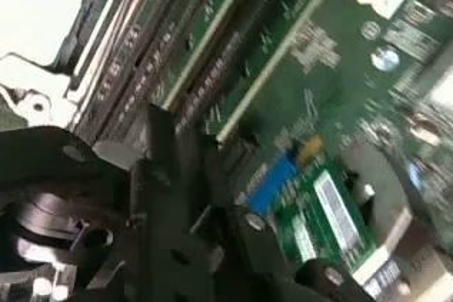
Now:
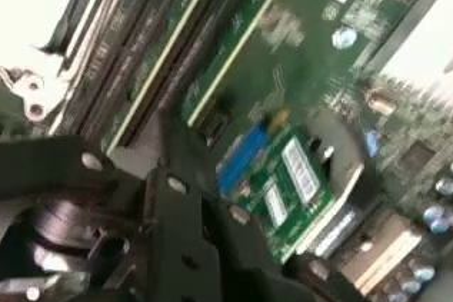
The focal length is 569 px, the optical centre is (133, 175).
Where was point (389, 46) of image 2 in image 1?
[437, 68]
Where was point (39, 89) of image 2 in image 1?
[44, 110]
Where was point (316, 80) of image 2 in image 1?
[353, 105]
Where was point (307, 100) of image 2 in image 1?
[343, 127]
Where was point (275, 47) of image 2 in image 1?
[307, 69]
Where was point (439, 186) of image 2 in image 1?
out of view
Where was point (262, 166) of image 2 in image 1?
[290, 201]
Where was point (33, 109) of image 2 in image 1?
hidden
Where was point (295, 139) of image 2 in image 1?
[329, 172]
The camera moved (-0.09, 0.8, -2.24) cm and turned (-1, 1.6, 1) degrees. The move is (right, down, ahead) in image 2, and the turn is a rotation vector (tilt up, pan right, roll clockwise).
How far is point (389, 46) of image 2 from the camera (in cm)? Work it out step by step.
In image 1: (437, 68)
Lens distortion: small
Corrected for the turn = (437, 68) rotated by (1, -1.6, -1) degrees = (416, 54)
Parallax in x = 416 - 389 = 27 px
Pixels from centre = 416 - 133 = 283 px
Depth = (focal length * move right - pixels from centre * move ahead) / parallax = (569 * (-0.09) - 283 * (-2.24)) / 27 = (-51.21 - (-633.92)) / 27 = 582.71 / 27 = 21.6 cm
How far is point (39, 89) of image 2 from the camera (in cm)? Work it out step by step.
In image 1: (44, 110)
Lens distortion: small
Corrected for the turn = (44, 110) rotated by (1, -1.6, -1) degrees = (26, 101)
Parallax in x = 26 - 39 = -13 px
Pixels from centre = 26 - 133 = -107 px
Depth = (focal length * move right - pixels from centre * move ahead) / parallax = (569 * (-0.09) - (-107) * (-2.24)) / (-13) = (-51.21 - 239.68) / (-13) = -290.89 / (-13) = 22.4 cm
